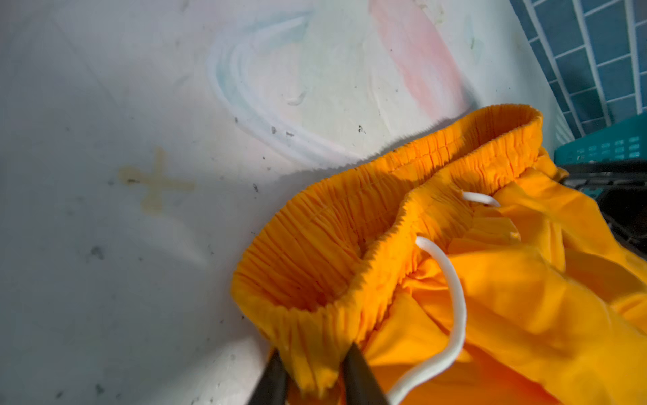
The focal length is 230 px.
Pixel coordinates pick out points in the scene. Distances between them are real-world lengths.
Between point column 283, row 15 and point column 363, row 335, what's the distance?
6.1 inches
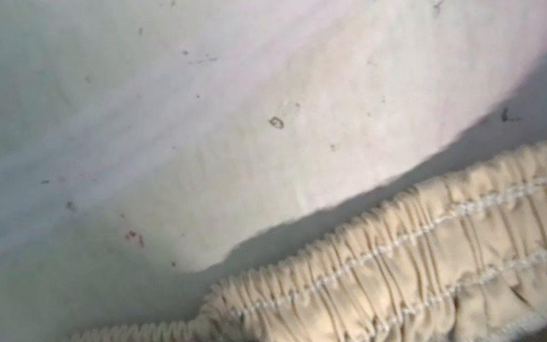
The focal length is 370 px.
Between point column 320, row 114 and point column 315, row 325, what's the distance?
1.9 inches
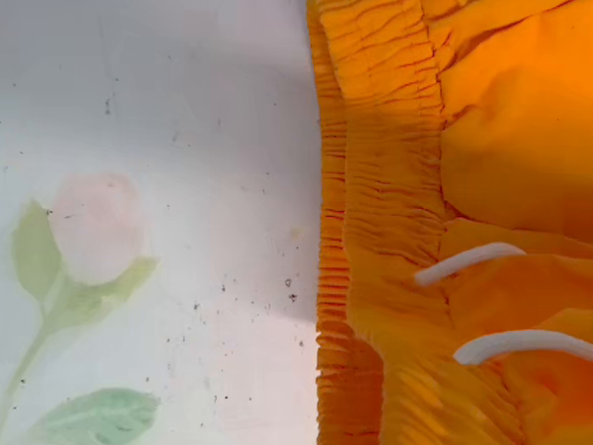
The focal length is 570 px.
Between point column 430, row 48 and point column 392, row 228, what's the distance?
3.2 inches
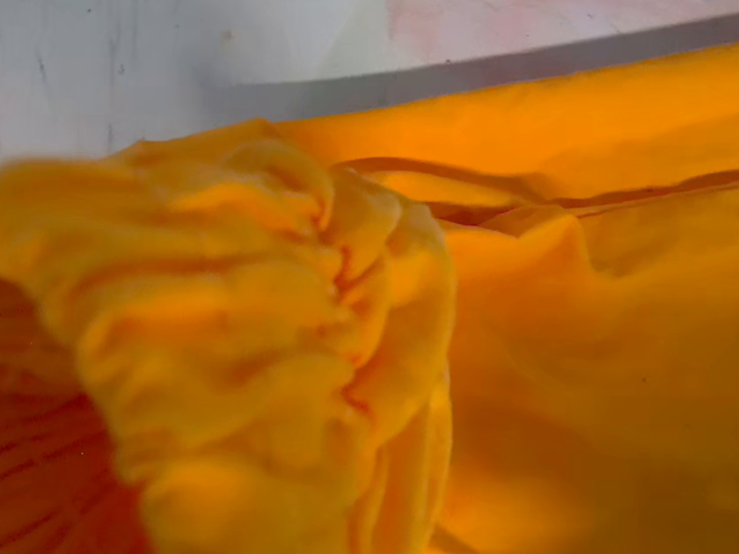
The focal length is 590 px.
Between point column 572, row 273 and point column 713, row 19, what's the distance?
5.1 inches
